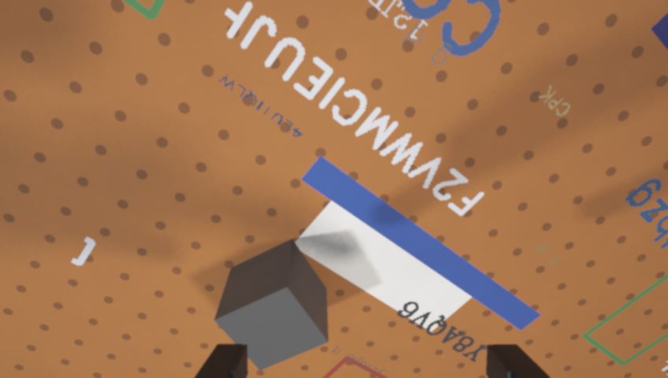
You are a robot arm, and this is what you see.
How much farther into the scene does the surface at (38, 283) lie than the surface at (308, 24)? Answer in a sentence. How much farther the surface at (38, 283) is than the surface at (308, 24) from the camera: 0.046 m.
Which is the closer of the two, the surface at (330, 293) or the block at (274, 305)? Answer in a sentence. Looking at the surface at (330, 293) and the block at (274, 305), what sits nearer the lens is the block at (274, 305).
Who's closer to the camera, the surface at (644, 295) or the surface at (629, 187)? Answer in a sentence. Depth-wise, of the surface at (644, 295) and the surface at (629, 187), the nearer is the surface at (629, 187).
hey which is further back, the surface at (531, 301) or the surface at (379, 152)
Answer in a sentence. Of the pair the surface at (531, 301) and the surface at (379, 152), the one farther out is the surface at (531, 301).
